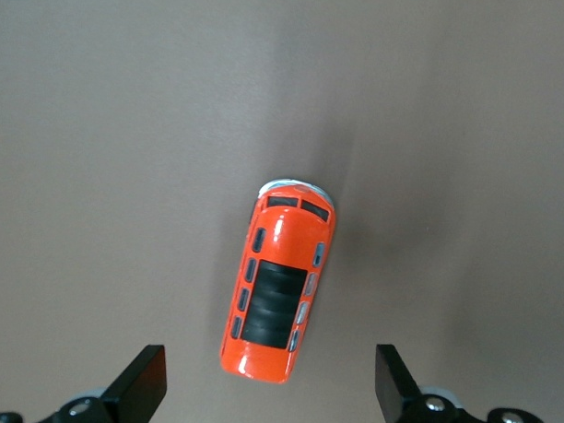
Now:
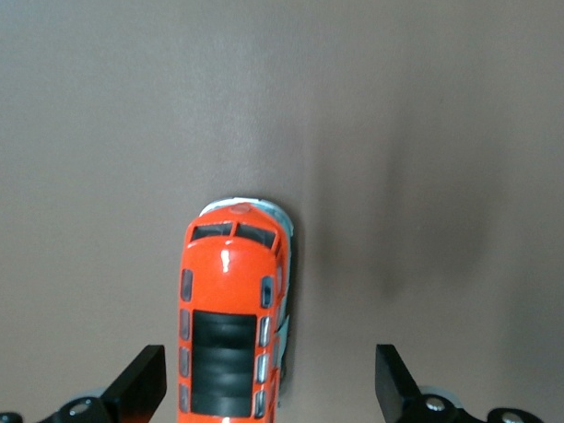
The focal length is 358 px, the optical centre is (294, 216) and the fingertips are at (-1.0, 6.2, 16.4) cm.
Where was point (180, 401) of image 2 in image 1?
[232, 329]
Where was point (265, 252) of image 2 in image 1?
[323, 223]
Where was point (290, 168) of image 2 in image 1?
[338, 163]
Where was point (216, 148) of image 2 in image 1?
[282, 140]
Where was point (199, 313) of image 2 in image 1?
[264, 263]
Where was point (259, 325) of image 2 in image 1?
[307, 279]
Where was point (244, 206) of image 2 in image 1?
[304, 188]
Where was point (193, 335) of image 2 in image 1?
[256, 279]
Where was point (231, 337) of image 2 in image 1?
[284, 285]
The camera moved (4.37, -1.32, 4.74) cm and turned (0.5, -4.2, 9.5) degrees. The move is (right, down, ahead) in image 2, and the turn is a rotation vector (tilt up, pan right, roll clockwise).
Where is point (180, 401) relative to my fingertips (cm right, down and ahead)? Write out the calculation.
Match in image 1: (232, 329)
Lens distortion: small
Corrected for the turn = (232, 329) rotated by (-0.5, 4.2, -9.5) degrees = (278, 338)
Parallax in x = 278 − 180 = 98 px
Pixels from centre = 278 − 294 = -16 px
Depth = (focal length × move right − pixels from centre × move ahead) ÷ parallax = (358 × 4.37 − (-16) × 4.74) ÷ 98 = (1564.46 − (-75.84)) ÷ 98 = 1640.3 ÷ 98 = 16.7 cm
Right of the camera = (x − centre x) × depth ÷ focal length = (180 − 294) × 16.7 ÷ 358 = -5.3 cm
Down from the camera = (y − centre y) × depth ÷ focal length = (401 − 216) × 16.7 ÷ 358 = 8.6 cm
From the fingertips = (right, down, depth) − fingertips = (-5.3, 8.6, 16.7) − (-1.0, 6.2, 16.4) = (-4.3, 2.4, 0.3) cm
Is that point where the fingertips would close? no
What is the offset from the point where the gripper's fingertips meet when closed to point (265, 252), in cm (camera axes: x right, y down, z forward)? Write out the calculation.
Match in image 1: (323, 223)
Lens distortion: small
Corrected for the turn = (323, 223) rotated by (-0.5, 4.2, -9.5) degrees = (351, 219)
Parallax in x = 351 − 265 = 86 px
Pixels from centre = 351 − 294 = 57 px
Depth = (focal length × move right − pixels from centre × move ahead) ÷ parallax = (358 × 4.37 − 57 × 4.74) ÷ 86 = (1564.46 − 270.18) ÷ 86 = 1294.28 ÷ 86 = 15.0 cm
Right of the camera = (x − centre x) × depth ÷ focal length = (265 − 294) × 15.0 ÷ 358 = -1.2 cm
Down from the camera = (y − centre y) × depth ÷ focal length = (252 − 216) × 15.0 ÷ 358 = 1.5 cm
From the fingertips = (right, down, depth) − fingertips = (-1.2, 1.5, 15.0) − (-1.0, 6.2, 16.4) = (-0.2, -4.7, -1.4) cm
Is that point where the fingertips would close? no
